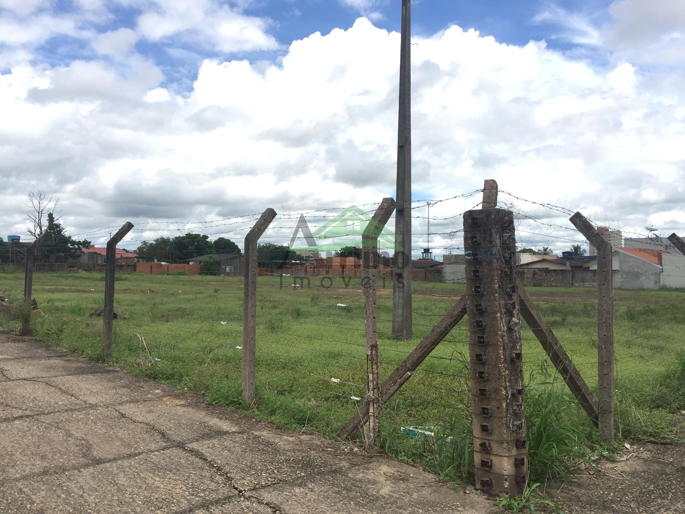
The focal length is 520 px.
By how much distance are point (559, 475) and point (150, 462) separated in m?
3.05

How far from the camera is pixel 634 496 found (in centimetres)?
362

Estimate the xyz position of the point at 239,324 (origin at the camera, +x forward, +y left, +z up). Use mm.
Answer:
(12039, 2359, -1563)

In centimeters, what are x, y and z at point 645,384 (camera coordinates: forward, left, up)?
(656, -380, -160)

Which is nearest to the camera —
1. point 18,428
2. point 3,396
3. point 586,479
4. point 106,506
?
point 106,506

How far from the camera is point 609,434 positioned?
14.9ft

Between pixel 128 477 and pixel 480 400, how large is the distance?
2.52 m

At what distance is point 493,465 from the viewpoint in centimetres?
351

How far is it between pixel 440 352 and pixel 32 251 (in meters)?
8.59

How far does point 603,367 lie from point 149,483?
376 centimetres

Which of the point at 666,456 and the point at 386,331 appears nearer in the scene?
the point at 666,456

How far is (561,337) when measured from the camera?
38.5ft

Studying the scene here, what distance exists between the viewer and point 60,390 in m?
6.19

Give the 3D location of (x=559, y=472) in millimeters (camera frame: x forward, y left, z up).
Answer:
(3725, -1547, -1529)

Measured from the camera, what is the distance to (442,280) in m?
3.58

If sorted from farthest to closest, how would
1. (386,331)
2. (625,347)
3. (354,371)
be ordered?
(386,331) → (625,347) → (354,371)

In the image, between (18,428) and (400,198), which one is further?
(400,198)

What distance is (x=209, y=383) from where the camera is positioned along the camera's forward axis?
20.3 ft

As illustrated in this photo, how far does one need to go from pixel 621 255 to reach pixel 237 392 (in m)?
54.2

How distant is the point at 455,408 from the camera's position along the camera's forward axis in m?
4.14

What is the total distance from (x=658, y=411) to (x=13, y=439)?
6.29 metres

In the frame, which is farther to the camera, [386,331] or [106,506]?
[386,331]

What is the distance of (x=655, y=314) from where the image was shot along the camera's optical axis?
17234mm
